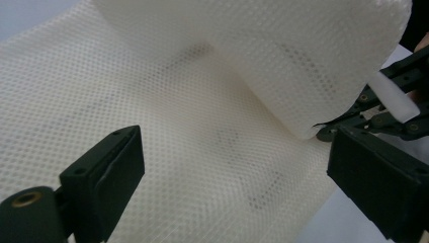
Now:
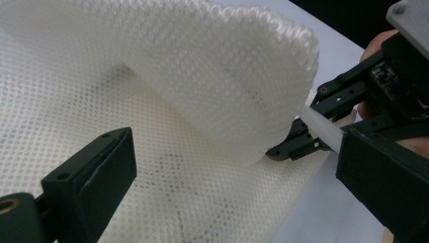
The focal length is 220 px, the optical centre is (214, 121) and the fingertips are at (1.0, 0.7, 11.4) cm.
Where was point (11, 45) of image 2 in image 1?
[105, 27]
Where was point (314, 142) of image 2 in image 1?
[365, 124]
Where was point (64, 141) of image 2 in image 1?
[139, 111]
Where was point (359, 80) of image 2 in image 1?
[414, 68]
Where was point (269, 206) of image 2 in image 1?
[317, 180]
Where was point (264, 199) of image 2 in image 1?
[312, 175]
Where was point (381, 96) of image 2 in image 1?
out of view
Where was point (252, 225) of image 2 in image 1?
[303, 194]
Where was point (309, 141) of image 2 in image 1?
[362, 121]
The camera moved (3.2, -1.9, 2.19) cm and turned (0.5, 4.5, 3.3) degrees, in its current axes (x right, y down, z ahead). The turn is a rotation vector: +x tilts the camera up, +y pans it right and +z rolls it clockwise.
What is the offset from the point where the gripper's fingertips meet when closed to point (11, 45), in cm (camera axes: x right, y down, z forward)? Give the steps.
Match in image 1: (105, 27)
Lens distortion: small
Corrected for the turn = (105, 27) rotated by (-0.5, -4.5, -3.3) degrees = (78, 32)
Shift in x = 78 - 11 = 67 px
Pixels from centre = 78 - 214 = -136 px
Depth = (focal length * move right - pixels from centre * move ahead) / shift = (220 * 3.2 - (-136) * 2.19) / 67 = (704 - (-297.84)) / 67 = 1001.84 / 67 = 15.0 cm
Right of the camera = (x - centre x) * depth / focal length = (11 - 214) * 15.0 / 220 = -13.8 cm
Down from the camera = (y - centre y) * depth / focal length = (45 - 121) * 15.0 / 220 = -5.2 cm
Offset = (right, down, depth) - fingertips = (-13.8, -5.2, 15.0) - (1.0, 0.7, 11.4) = (-14.8, -5.9, 3.6) cm
Would the fingertips close on that exact spot? no
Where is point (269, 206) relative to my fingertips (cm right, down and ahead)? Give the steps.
Match in image 1: (317, 180)
Lens distortion: small
Corrected for the turn = (317, 180) rotated by (-0.5, -4.5, -3.3) degrees = (300, 175)
Shift in x = 300 - 269 = 31 px
Pixels from centre = 300 - 214 = 86 px
Depth = (focal length * move right - pixels from centre * move ahead) / shift = (220 * 3.2 - 86 * 2.19) / 31 = (704 - 188.34) / 31 = 515.66 / 31 = 16.6 cm
Right of the camera = (x - centre x) * depth / focal length = (269 - 214) * 16.6 / 220 = 4.2 cm
Down from the camera = (y - centre y) * depth / focal length = (206 - 121) * 16.6 / 220 = 6.4 cm
Offset = (right, down, depth) - fingertips = (4.2, 6.4, 16.6) - (1.0, 0.7, 11.4) = (3.2, 5.7, 5.2) cm
Would the fingertips close on that exact spot? no
